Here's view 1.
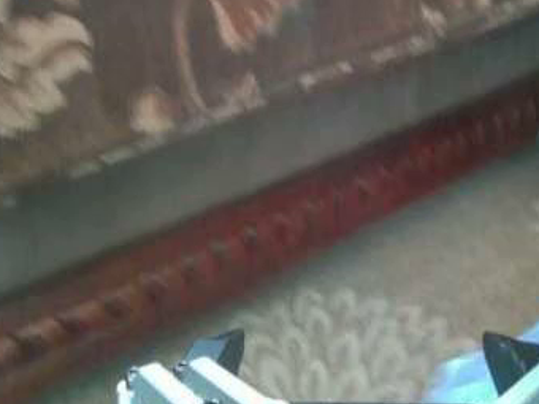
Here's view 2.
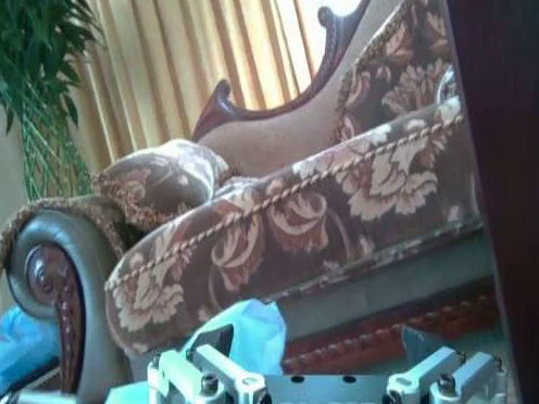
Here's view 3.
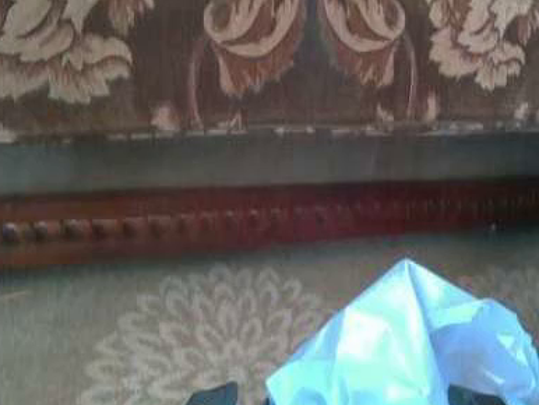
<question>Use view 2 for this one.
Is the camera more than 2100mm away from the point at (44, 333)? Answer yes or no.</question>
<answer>no</answer>
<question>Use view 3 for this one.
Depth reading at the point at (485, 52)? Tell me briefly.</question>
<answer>The camera is separated from the point at (485, 52) by 696mm.</answer>
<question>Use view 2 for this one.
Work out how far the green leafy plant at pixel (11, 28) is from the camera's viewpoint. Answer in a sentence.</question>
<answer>The green leafy plant at pixel (11, 28) is at a depth of 1937mm.</answer>
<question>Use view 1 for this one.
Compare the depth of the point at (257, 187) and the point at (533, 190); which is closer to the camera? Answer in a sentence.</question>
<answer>Comparing the point at (257, 187) with the point at (533, 190), the nearer to the camera is the point at (257, 187).</answer>
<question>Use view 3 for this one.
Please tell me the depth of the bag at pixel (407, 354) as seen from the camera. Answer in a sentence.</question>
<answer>The estimated depth of the bag at pixel (407, 354) from the camera is 299mm.</answer>
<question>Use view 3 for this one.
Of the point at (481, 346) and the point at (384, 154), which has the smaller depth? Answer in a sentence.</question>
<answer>Depth-wise, of the point at (481, 346) and the point at (384, 154), the nearer is the point at (481, 346).</answer>
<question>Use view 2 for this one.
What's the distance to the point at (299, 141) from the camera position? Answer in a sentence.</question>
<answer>The camera sees the point at (299, 141) at a depth of 1654mm.</answer>
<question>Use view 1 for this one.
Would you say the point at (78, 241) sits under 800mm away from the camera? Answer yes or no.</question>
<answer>yes</answer>
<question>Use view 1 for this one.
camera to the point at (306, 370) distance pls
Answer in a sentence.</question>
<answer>The range from the camera to the point at (306, 370) is 627mm.</answer>
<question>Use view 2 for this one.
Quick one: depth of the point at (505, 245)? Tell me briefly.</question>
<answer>The camera is separated from the point at (505, 245) by 425mm.</answer>
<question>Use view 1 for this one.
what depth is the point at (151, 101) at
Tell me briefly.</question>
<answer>The point at (151, 101) is at a depth of 457mm.</answer>
